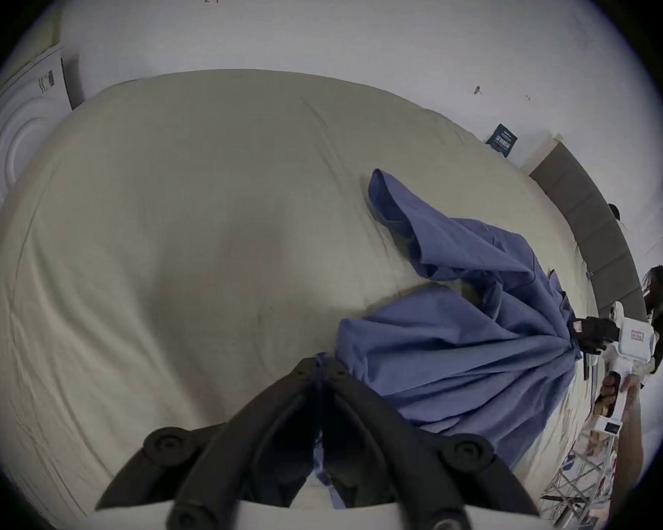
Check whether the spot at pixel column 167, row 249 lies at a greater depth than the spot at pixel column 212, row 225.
No.
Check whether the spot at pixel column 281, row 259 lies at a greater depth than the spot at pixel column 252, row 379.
Yes.
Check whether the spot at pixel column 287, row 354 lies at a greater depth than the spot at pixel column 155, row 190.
No.
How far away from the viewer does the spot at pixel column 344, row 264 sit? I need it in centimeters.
From where the picture was taken, the spot at pixel column 344, row 264 is about 17.2 cm away.
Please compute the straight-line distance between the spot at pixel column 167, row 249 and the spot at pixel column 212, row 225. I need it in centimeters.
As the crow flies, the spot at pixel column 167, row 249 to the spot at pixel column 212, row 225 is 4.2 cm.
